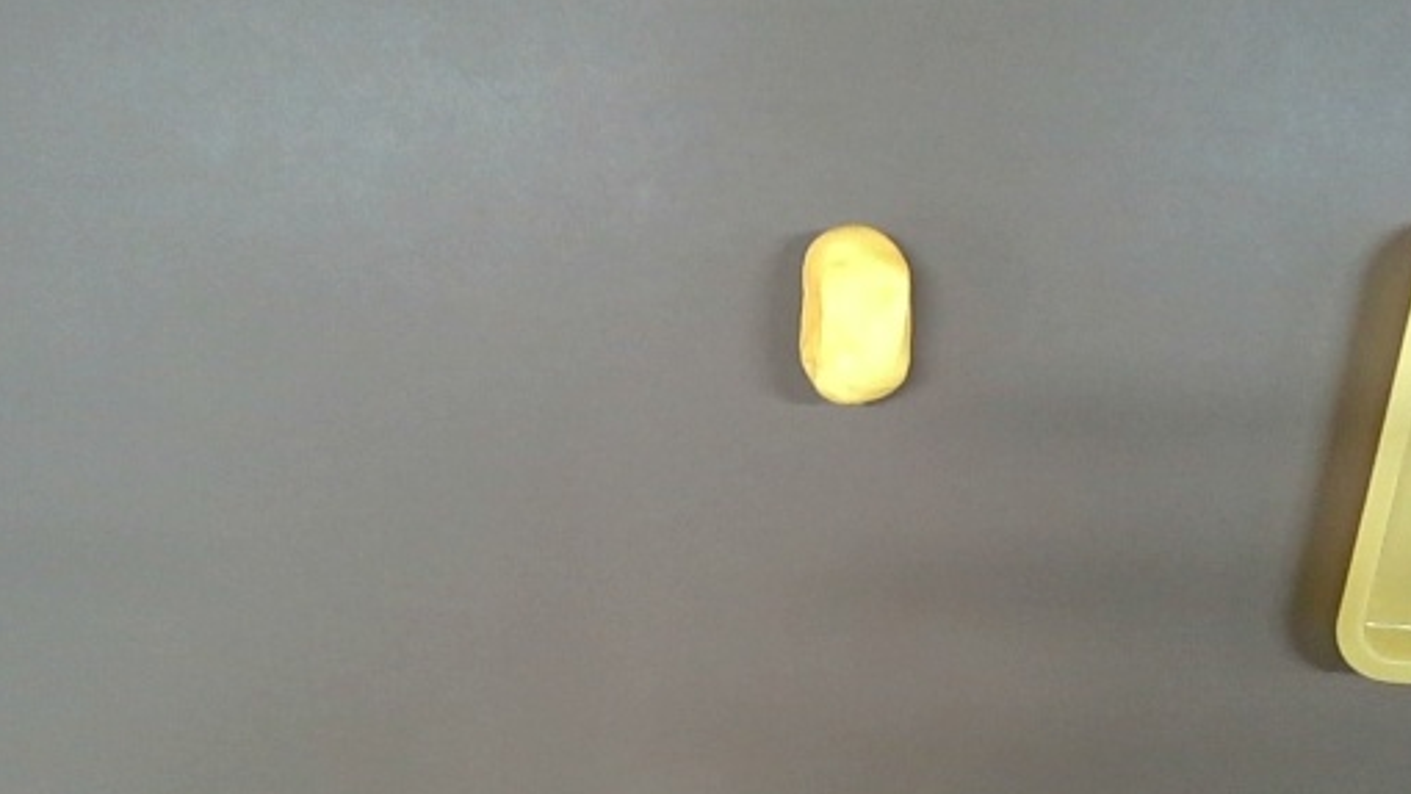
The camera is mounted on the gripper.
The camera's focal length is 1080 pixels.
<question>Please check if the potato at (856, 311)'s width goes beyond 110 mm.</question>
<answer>No</answer>
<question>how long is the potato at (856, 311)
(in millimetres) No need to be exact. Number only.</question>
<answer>93</answer>
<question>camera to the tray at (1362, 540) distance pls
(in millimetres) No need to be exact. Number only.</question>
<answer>596</answer>
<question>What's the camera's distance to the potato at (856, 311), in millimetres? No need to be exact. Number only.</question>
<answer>550</answer>
